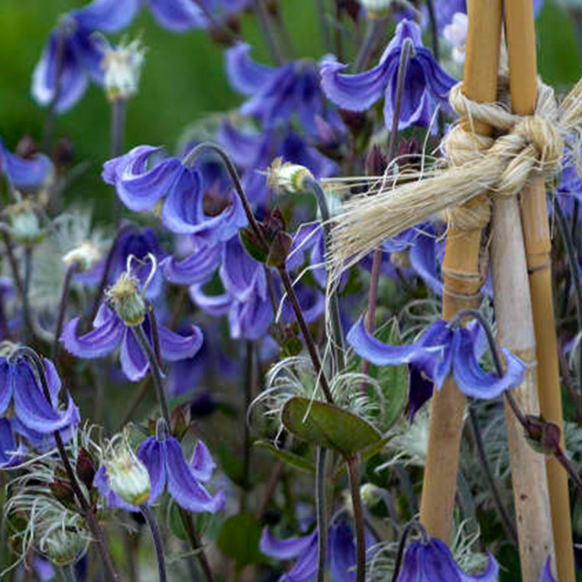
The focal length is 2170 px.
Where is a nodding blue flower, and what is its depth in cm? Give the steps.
Location: (443, 356)
Opposite edges: (347, 334), (524, 374)
Size in the image = sqrt((524 - 347)^2 + (374 - 334)^2) = 181 px
Physical size ≈ 4.7 cm
Distance = focal length * physical size / size in the image = 2170 * 4.7 / 181 = 56.3 cm
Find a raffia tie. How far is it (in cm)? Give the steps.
Location: (502, 143)
Opposite edges: (444, 218), (551, 89)
Size in the image = sqrt((551 - 444)^2 + (218 - 89)^2) = 168 px
Physical size ≈ 4.4 cm
Distance = focal length * physical size / size in the image = 2170 * 4.4 / 168 = 56.8 cm
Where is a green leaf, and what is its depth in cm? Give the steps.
Location: (328, 425)
Opposite edges: (282, 411), (378, 441)
Size in the image = sqrt((378 - 282)^2 + (441 - 411)^2) = 101 px
Physical size ≈ 2.6 cm
Distance = focal length * physical size / size in the image = 2170 * 2.6 / 101 = 55.9 cm
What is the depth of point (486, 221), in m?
0.577
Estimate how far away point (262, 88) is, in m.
0.769
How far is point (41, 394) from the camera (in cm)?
58.5
